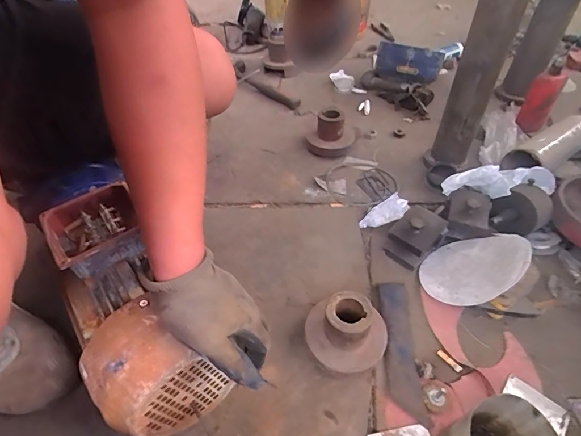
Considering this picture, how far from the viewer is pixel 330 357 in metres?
0.513

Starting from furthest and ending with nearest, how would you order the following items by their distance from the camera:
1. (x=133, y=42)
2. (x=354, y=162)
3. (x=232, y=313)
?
(x=354, y=162) → (x=232, y=313) → (x=133, y=42)

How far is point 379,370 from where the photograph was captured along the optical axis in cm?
52.2

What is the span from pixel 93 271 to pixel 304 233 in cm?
39.2

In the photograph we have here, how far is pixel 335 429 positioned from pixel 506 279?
12.60 inches

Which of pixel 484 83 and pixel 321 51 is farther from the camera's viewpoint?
pixel 321 51

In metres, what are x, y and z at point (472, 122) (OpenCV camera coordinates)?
(0.363, -0.190, 0.742)

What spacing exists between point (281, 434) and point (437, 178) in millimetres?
602

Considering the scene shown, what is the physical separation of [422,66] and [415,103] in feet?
0.345

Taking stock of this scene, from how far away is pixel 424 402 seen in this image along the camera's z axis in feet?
1.629

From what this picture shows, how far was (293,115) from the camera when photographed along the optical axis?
1.058 metres

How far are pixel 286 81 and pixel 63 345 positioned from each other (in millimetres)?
1006

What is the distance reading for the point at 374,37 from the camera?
5.068 ft

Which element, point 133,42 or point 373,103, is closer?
point 133,42

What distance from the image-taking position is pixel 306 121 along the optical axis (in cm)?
102.2

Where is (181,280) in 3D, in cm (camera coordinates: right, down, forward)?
(-10.6, 6.1, 36.0)

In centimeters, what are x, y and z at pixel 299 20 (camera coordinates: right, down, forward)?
(3.0, -66.5, 125.3)

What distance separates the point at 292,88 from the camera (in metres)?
1.219

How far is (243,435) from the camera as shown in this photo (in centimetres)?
47.4

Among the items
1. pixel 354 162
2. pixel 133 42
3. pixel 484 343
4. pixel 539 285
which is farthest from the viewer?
pixel 354 162

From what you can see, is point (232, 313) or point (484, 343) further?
point (484, 343)

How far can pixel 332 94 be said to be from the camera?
1132 millimetres

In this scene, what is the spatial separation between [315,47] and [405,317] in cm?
95.6
